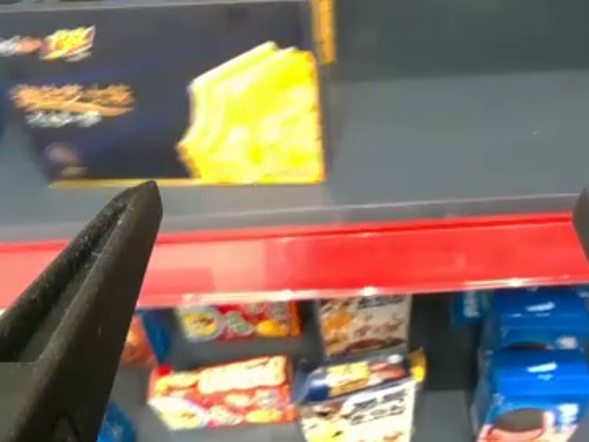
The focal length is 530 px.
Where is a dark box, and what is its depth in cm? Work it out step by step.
Position in the image: (100, 44)
Edge pixels: (2, 85), (318, 76)
Apparent span = √((318 − 2)² + (85 − 76)²) = 316 px
Physical span ≈ 15.4 cm
Distance from the camera = focal length × physical span ÷ apparent span = 530 × 15.4 ÷ 316 = 25.8 cm
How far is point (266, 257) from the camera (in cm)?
28.1
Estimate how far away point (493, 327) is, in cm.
57.6
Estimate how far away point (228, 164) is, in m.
0.288
